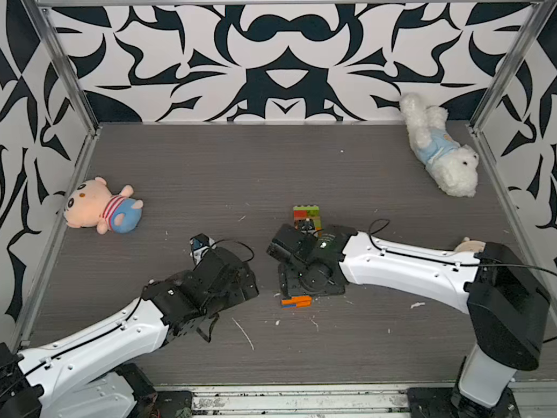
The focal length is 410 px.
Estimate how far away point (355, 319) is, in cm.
87.0
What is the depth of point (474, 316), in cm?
45.6
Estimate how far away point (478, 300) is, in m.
0.451
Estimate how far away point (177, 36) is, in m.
1.047
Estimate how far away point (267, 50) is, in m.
1.089
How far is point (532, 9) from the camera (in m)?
0.986
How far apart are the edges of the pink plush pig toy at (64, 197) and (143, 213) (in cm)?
18.7
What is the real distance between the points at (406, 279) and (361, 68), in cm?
72.7
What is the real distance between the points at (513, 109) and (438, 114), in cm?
19.0
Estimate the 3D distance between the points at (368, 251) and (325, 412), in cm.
39.4
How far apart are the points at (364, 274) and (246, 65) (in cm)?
73.0
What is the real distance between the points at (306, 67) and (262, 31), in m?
0.173
